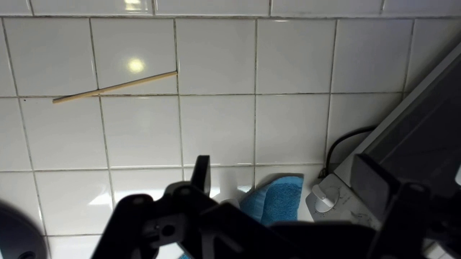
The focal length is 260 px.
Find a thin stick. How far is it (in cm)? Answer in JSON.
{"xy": [115, 87], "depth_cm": 37.5}
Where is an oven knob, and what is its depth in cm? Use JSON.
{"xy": [325, 199], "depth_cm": 34.4}
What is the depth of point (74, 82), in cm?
37.1
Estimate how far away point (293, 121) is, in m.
0.40
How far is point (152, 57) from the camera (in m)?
0.37
